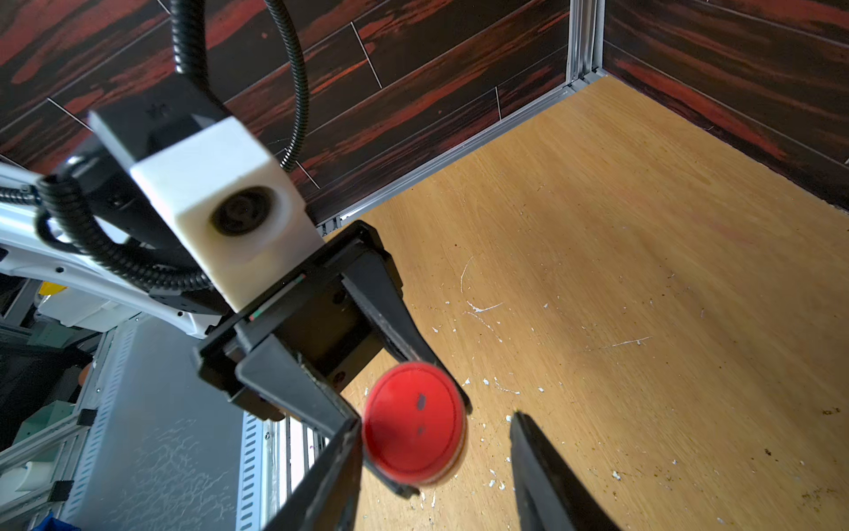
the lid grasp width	3 cm
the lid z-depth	9 cm
